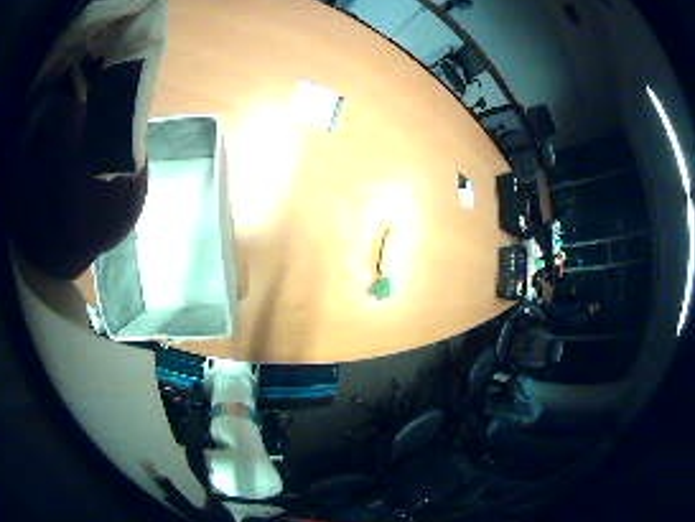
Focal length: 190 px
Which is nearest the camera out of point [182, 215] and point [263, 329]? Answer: Point [182, 215].
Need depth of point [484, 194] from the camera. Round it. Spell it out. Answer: Ninety-four centimetres.
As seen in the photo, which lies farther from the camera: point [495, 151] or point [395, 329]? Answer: Point [495, 151].
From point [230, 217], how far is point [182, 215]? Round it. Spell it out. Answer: Eleven centimetres.
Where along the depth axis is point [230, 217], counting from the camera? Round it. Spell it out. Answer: Thirty-five centimetres.
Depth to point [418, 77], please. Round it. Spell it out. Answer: Sixty-five centimetres.
